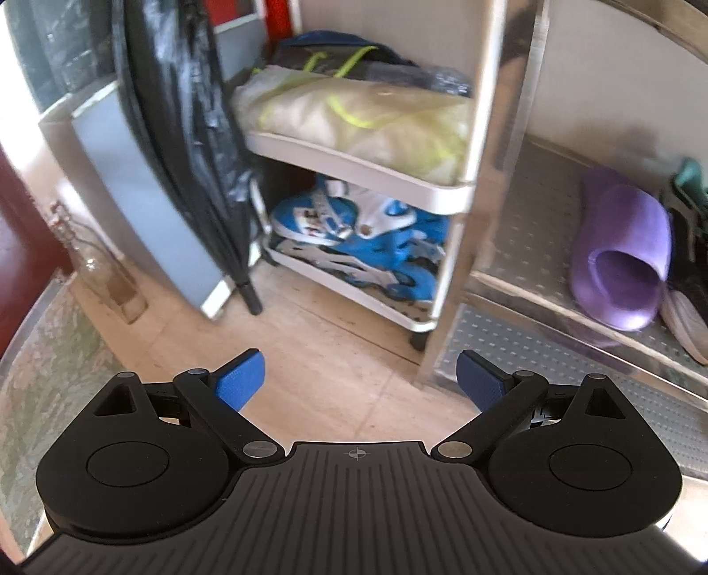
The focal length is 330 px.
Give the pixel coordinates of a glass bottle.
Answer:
[105,283]

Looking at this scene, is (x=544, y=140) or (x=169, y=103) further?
(x=544, y=140)

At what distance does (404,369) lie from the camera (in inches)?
22.01

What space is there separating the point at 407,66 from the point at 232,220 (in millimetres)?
320

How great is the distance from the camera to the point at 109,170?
307 millimetres

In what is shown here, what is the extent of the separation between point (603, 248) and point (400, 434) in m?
0.411

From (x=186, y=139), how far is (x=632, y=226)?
455 millimetres

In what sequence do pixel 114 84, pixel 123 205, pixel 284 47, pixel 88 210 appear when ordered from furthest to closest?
pixel 88 210, pixel 284 47, pixel 123 205, pixel 114 84

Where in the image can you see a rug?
(40, 376)

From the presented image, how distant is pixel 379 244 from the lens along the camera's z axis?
0.485 metres

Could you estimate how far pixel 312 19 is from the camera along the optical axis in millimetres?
412

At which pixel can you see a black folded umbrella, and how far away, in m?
(186,132), 0.301 m

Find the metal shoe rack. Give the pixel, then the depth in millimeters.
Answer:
(522, 247), 295 millimeters

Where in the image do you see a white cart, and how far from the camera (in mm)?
(354, 173), 336 mm

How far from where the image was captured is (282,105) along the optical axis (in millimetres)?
336

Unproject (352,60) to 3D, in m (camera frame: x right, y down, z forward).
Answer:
(-0.010, -0.288, 0.370)

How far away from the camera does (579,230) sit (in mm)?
306

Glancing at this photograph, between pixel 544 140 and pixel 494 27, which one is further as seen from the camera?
pixel 544 140

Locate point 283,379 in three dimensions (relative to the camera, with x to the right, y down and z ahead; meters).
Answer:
(-0.136, 0.180, 0.560)

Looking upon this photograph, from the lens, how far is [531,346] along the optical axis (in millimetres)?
505

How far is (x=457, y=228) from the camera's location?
1.127 ft

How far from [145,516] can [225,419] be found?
0.035 m
